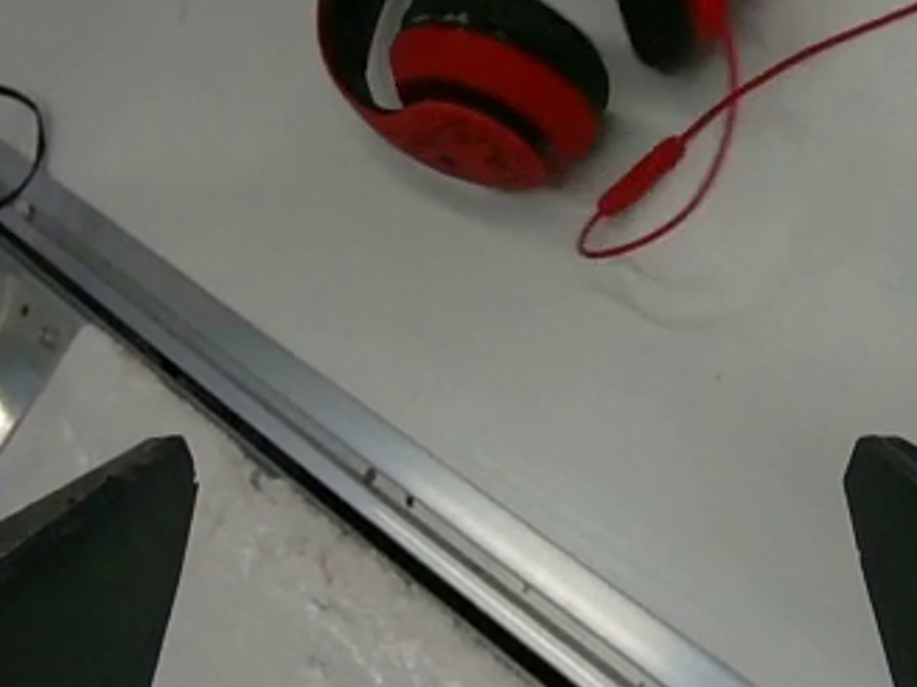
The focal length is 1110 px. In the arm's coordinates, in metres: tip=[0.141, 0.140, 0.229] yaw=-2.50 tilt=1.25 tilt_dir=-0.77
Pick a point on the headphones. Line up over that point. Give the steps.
Headphones: at (503, 85)
Spot straight below the gripper: (859, 590)
Offset right in the picture ≈ -0.094 m
Offset up in the picture ≈ 0.176 m
Picture right, in the arm's axes = (cos(yaw), sin(yaw)) = (cos(-2.50), sin(-2.50)) = (-0.801, -0.598)
Picture up, in the arm's axes = (-sin(yaw), cos(yaw)) = (0.598, -0.801)
Move = offset right · picture right + offset up · picture up = -0.094 · (-0.801, -0.598) + 0.176 · (0.598, -0.801) = (0.181, -0.085) m
Target = tip + move = (0.141, 0.140) + (0.181, -0.085) = (0.322, 0.055) m
Distance to move = √(0.181² + (-0.085)²) = 0.200 m
Lined up to begin with (within 0.02 m)? 0.200 ≥ 0.02, so no
